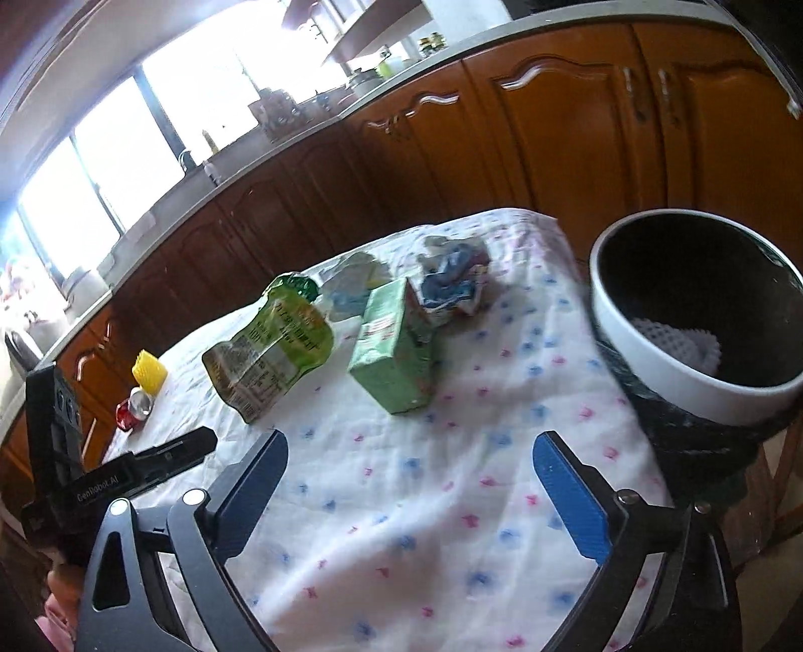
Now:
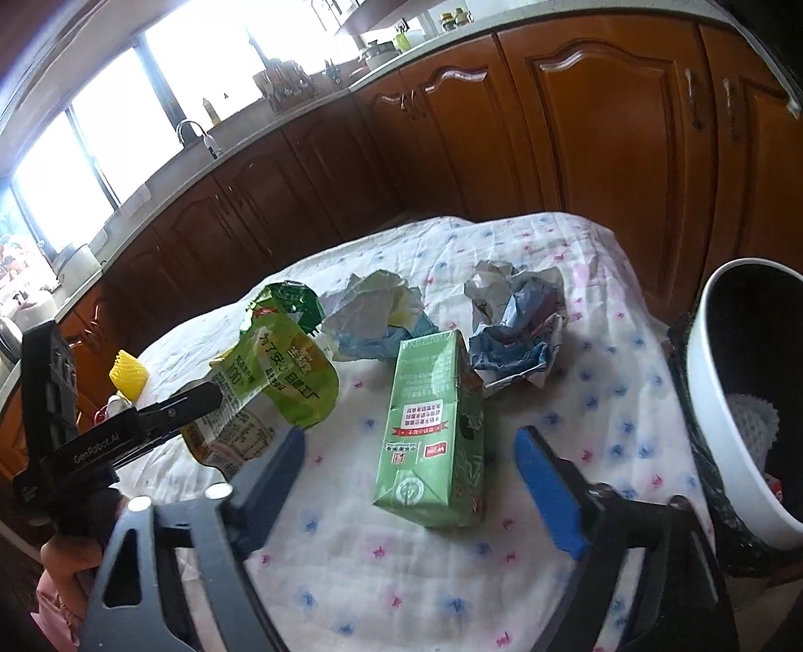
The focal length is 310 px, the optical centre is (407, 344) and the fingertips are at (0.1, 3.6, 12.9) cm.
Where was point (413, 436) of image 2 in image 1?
[376, 333]
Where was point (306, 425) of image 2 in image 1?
[310, 368]
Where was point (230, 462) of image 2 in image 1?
[248, 404]
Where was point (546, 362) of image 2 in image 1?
[470, 294]
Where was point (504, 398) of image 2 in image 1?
[448, 326]
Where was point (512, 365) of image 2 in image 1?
[448, 300]
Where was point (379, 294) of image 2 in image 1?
[359, 267]
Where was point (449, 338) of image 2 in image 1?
[401, 282]
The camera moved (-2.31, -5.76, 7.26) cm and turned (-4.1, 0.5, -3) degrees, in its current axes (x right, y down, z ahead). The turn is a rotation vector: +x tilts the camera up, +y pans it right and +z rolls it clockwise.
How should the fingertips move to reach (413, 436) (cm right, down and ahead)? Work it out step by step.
In image 1: (376, 333)
Lens distortion: small
Corrected for the turn = (376, 333) rotated by (4.1, -0.5, 3) degrees = (374, 309)
Parallax in y = 309 - 436 = -127 px
Pixels from centre = 309 - 344 = -35 px
Depth = (focal length * move down - pixels from centre * move ahead) / parallax = (310 * (-5.76) - (-35) * 7.26) / (-127) = (-1785.6 - (-254.1)) / (-127) = -1531.5 / (-127) = 12.1 cm
Right of the camera = (x - centre x) * depth / focal length = (413 - 407) * 12.1 / 310 = 0.2 cm
Down from the camera = (y - centre y) * depth / focal length = (436 - 344) * 12.1 / 310 = 3.6 cm
From the fingertips = (right, down, depth) - fingertips = (0.2, 3.6, 12.1) - (0.1, 3.6, 12.9) = (0.1, 0.0, -0.8) cm
Would closing now pinch that exact spot? yes
